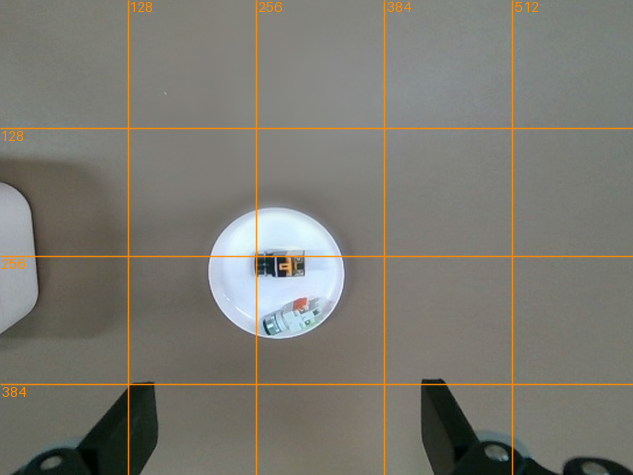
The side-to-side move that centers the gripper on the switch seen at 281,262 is 3.4 cm to the left.
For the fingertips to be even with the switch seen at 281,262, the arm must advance 42.7 cm.
